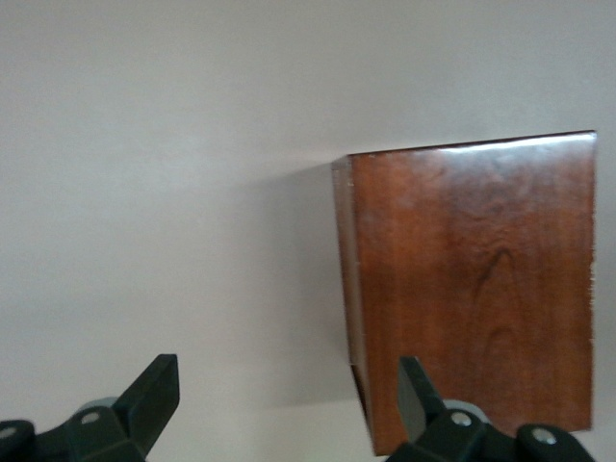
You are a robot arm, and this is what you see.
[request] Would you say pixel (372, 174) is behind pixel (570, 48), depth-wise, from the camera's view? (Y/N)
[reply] N
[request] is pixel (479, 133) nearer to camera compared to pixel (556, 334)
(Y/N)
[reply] N
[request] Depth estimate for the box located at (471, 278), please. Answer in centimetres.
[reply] Roughly 40.1 centimeters.
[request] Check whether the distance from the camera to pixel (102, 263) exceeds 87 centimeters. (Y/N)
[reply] N
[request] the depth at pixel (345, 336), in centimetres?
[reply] Pixel (345, 336) sits about 63.0 centimeters away.
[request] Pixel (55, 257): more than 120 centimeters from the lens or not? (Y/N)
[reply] N
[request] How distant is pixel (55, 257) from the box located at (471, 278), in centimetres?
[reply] approx 62.1 centimeters
